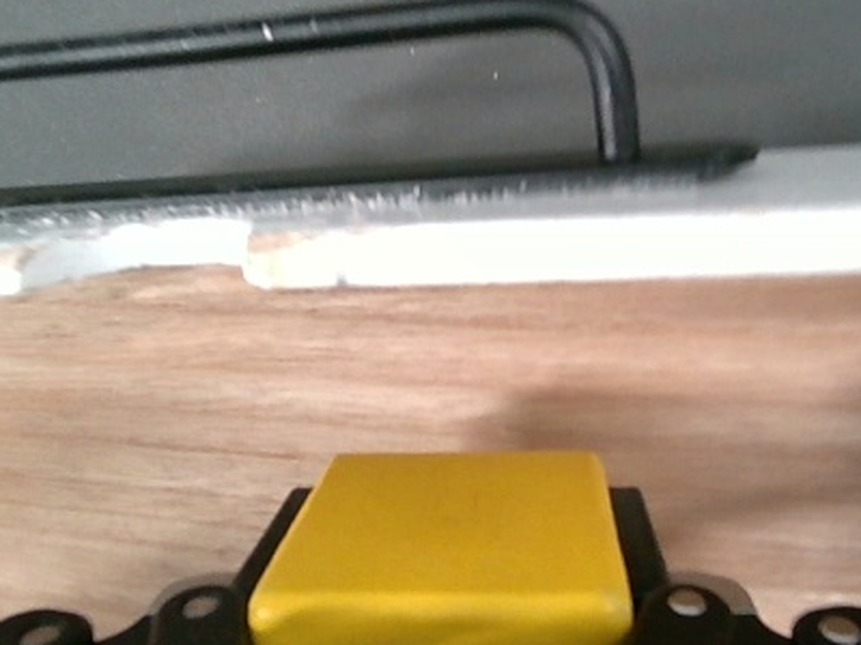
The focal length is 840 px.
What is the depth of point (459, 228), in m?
0.11
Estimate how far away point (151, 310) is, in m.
0.20
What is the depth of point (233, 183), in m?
0.15
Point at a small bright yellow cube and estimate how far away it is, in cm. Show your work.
Position in the image: (442, 600)
Opposite edges: (250, 606), (631, 606)
Size in the image = 631 − 250 = 381 px
True size ≈ 4.9 cm
Depth = focal length × true size ÷ size in the image = 840 × 4.9 ÷ 381 = 10.8 cm
